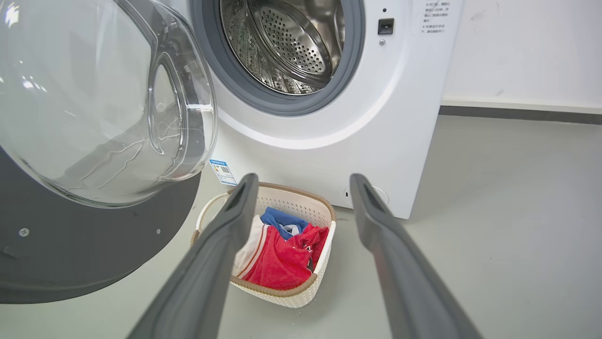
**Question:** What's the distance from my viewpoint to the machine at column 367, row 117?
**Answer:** 0.452m

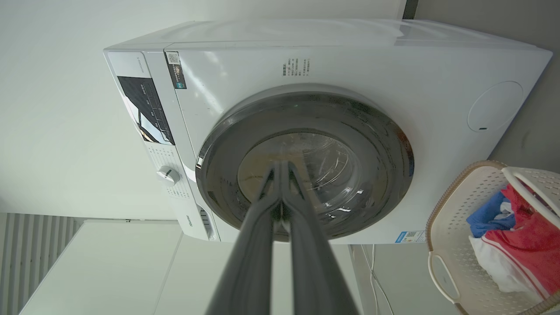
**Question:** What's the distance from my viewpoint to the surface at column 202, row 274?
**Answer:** 1.302m

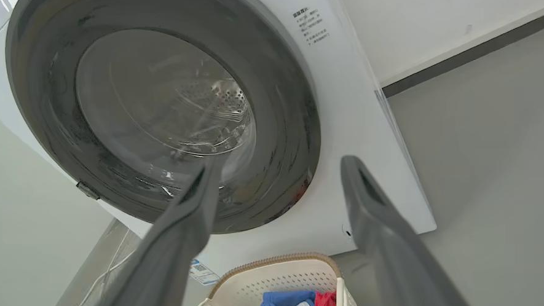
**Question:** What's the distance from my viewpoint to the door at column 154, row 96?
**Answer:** 0.512m

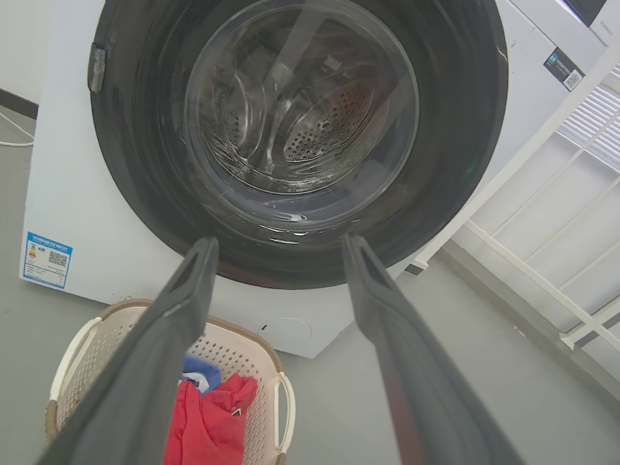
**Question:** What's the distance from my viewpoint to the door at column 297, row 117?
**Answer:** 0.445m

